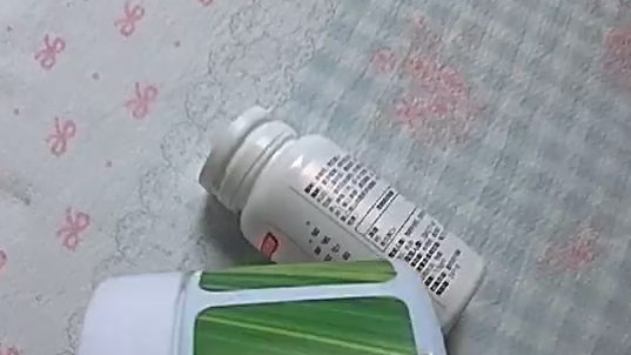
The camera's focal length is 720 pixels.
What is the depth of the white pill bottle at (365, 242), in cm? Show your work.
Real span ≈ 10.7 cm
Opposite edges: (212, 146), (466, 305)
Span in the image = √((466 − 212)² + (305 − 146)²) = 300 px
Depth = focal length × real span / span in the image = 720 × 10.7 / 300 = 25.7 cm
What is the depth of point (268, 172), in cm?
25.5
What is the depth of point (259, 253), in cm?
28.8
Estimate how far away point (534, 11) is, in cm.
32.1
